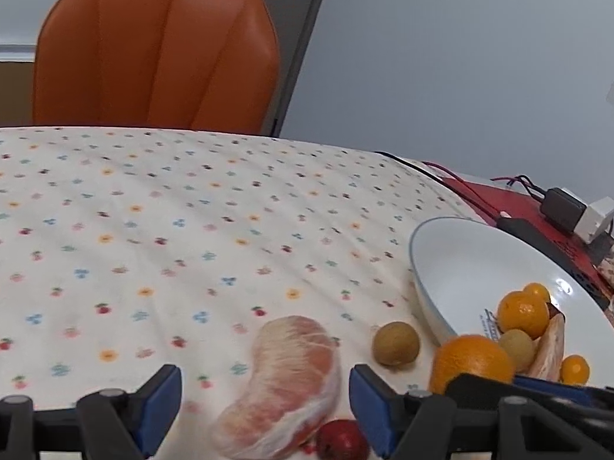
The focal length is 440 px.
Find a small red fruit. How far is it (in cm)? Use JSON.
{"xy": [343, 448], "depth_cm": 17.1}
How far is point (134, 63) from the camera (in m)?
0.79
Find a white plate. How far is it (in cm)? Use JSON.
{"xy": [464, 263], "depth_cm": 32.8}
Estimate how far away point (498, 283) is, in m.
0.33
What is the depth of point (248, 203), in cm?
34.4
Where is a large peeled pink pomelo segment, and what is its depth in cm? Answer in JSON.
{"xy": [294, 385], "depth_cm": 19.3}
